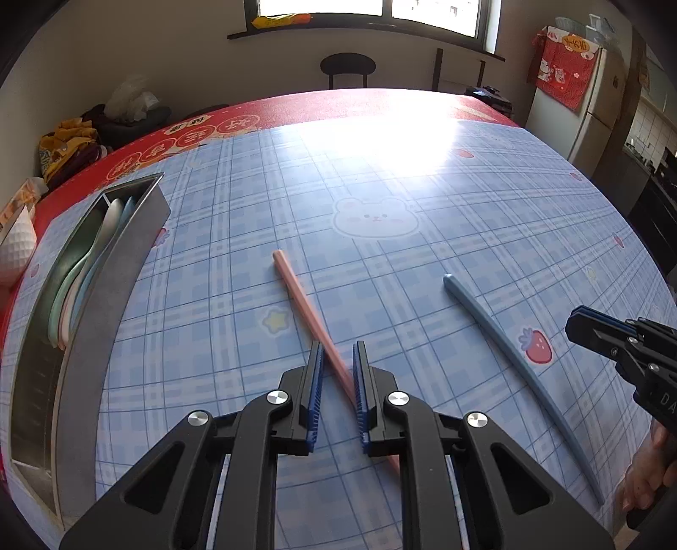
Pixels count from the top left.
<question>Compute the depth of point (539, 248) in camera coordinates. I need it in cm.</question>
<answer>18 cm</answer>
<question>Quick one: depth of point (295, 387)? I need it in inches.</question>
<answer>3 in</answer>
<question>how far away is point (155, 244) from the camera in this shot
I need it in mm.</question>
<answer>183 mm</answer>
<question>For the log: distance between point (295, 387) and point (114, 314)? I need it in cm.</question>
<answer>15 cm</answer>
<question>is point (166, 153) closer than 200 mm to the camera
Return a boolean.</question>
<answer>false</answer>
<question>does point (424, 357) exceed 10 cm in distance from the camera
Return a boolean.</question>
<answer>true</answer>
